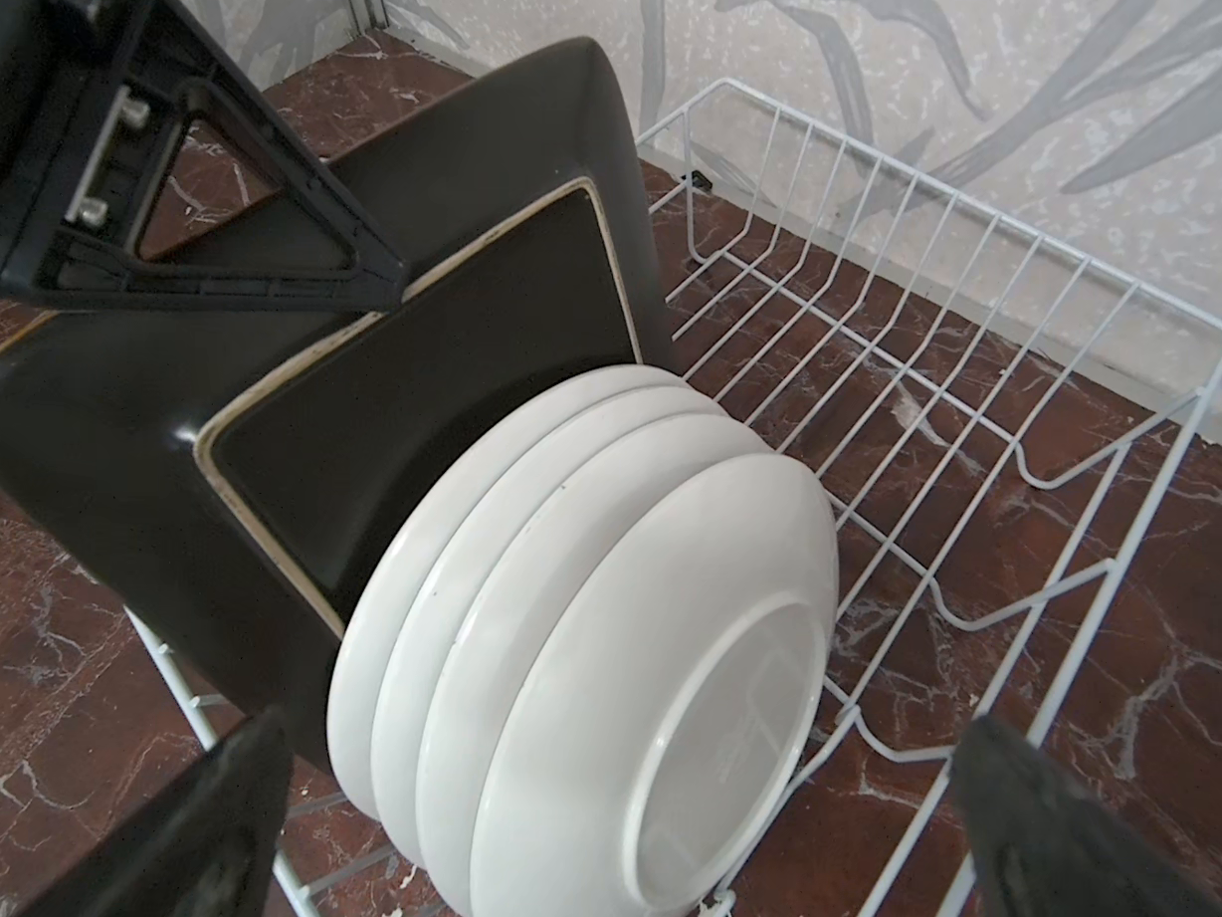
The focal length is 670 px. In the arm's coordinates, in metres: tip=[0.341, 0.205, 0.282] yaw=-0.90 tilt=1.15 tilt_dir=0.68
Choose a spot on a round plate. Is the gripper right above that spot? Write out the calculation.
Round plate: pixel (613, 490)
Going straight down, the gripper lands at: (614, 856)
Gap right in the image ≈ 0.001 m
Gap up in the image ≈ 0.087 m
Image right, in the arm's axes = (cos(yaw), sin(yaw)) = (cos(-0.90), sin(-0.90)) = (0.622, -0.783)
Image up, in the arm's axes = (-sin(yaw), cos(yaw)) = (0.783, 0.622)
Move = gap right * image right + gap up * image up = 0.001 * (0.622, -0.783) + 0.087 * (0.783, 0.622) = (0.069, 0.053) m
Target = tip + move = (0.341, 0.205) + (0.069, 0.053) = (0.410, 0.258) m
Distance to move = sqrt(0.069^2 + 0.053^2) = 0.087 m
Lined up (within 0.02 m)? 0.087 >= 0.02, so no
